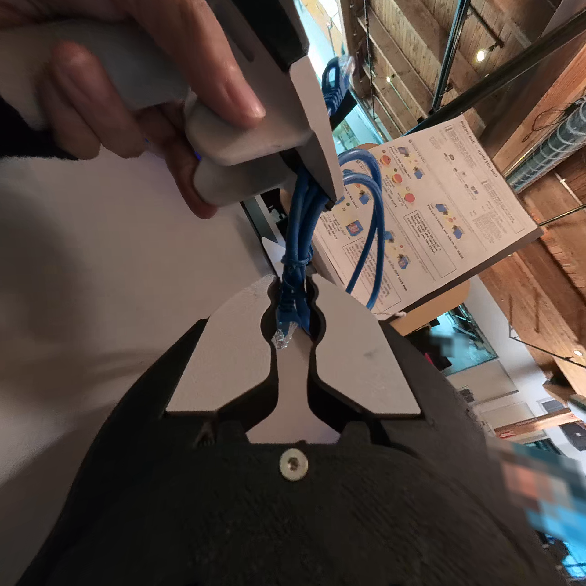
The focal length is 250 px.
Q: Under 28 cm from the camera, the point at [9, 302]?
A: Yes.
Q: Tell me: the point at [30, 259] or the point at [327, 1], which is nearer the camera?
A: point at [30, 259]
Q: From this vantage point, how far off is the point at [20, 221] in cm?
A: 14.9
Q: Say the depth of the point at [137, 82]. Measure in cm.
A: 10.0
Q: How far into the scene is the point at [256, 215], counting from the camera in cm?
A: 57.1
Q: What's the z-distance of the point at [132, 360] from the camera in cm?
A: 16.4
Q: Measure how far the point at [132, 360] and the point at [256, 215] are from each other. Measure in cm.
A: 46.5
